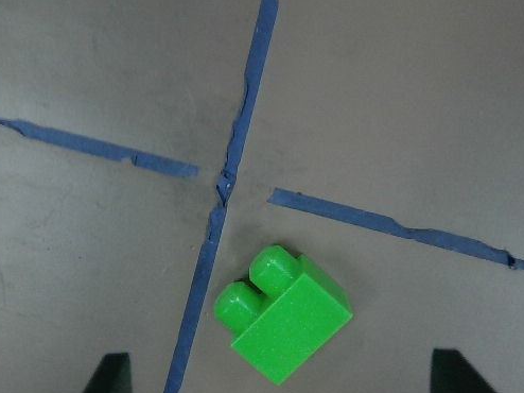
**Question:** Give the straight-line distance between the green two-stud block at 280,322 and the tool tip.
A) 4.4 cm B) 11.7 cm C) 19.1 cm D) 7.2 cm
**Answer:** B)

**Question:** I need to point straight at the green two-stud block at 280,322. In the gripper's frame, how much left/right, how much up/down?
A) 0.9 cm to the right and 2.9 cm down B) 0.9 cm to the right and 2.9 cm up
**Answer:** A)

